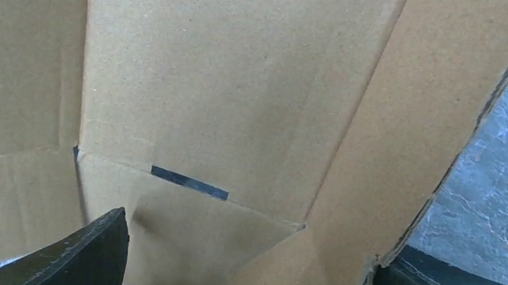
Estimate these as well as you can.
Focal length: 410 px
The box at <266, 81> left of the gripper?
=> no
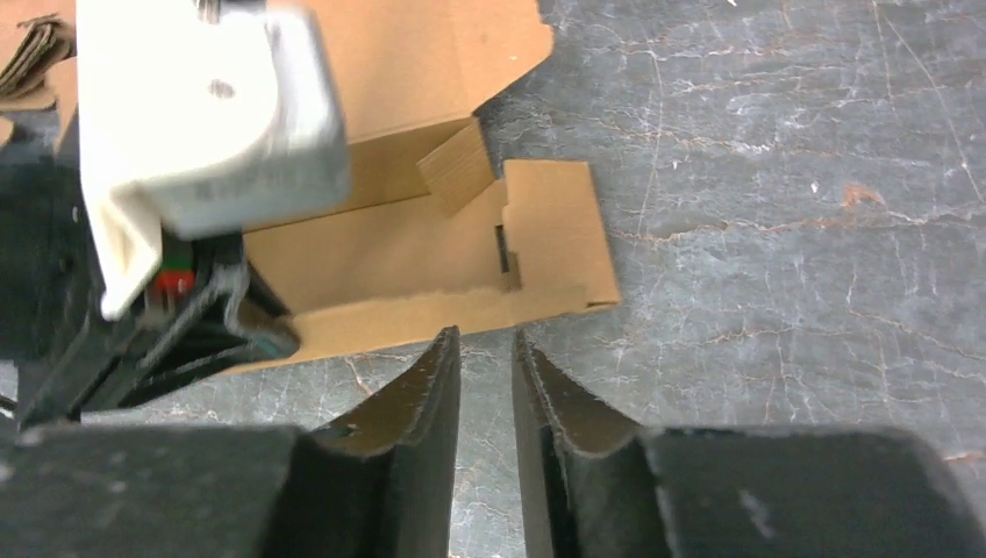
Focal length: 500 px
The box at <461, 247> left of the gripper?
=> yes
